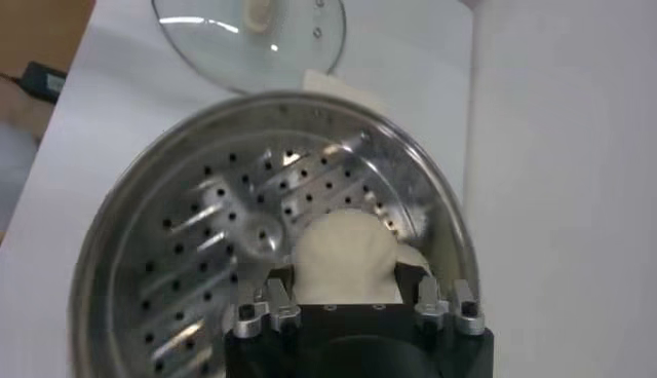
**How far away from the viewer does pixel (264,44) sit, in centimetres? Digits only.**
50.0

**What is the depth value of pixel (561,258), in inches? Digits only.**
16.8

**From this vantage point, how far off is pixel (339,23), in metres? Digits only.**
0.556

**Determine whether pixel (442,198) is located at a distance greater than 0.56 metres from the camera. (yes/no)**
No

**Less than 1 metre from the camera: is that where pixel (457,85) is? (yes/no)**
Yes

